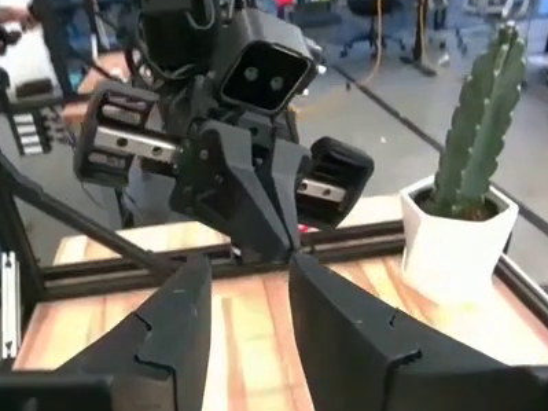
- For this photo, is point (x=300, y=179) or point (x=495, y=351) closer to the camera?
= point (x=300, y=179)
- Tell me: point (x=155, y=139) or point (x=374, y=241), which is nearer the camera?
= point (x=155, y=139)
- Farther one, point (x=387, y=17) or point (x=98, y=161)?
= point (x=387, y=17)
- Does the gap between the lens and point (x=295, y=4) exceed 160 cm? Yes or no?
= yes
